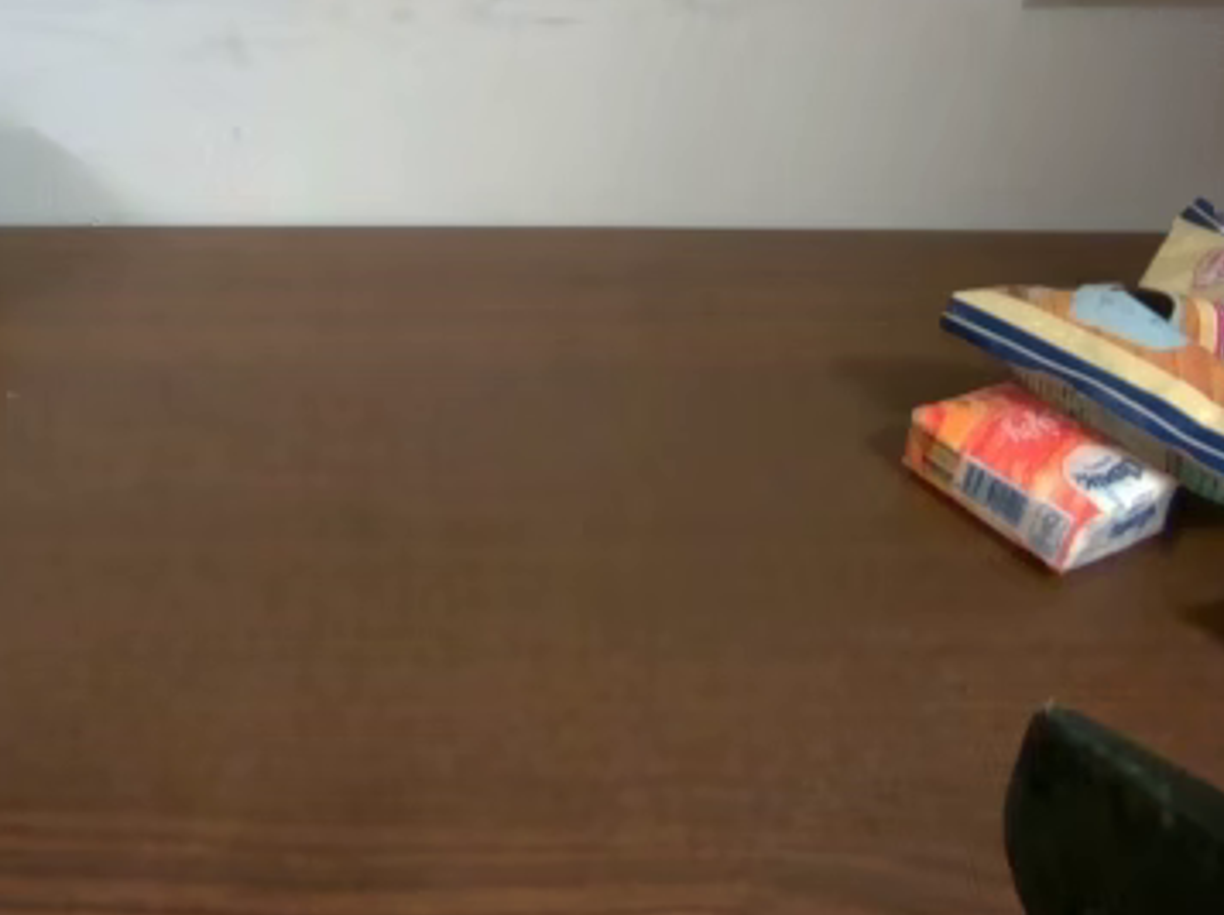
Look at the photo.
If the orange box at (1040, 481) were pushed to the right in the image, would it end up nearer the photo's centre?
No.
Which half of the photo should I crop off to remove the orange box at (1040, 481), right or left?
Right.
